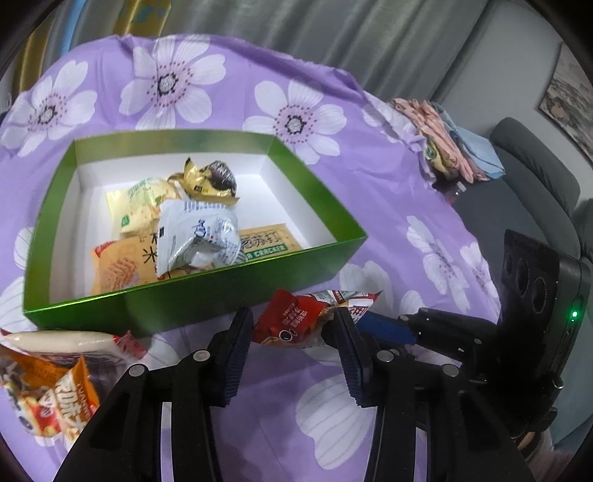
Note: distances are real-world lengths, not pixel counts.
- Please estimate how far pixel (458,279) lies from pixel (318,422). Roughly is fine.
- 0.44 m.
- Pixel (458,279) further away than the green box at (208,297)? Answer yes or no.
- Yes.
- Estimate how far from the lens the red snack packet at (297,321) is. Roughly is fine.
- 0.11 m.
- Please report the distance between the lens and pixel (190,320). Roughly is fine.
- 0.15 m.
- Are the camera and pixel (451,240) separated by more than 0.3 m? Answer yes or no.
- Yes.
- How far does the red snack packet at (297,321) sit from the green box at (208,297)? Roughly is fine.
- 0.06 m.
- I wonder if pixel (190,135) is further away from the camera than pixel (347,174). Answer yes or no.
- No.
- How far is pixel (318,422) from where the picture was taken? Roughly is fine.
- 0.14 m.
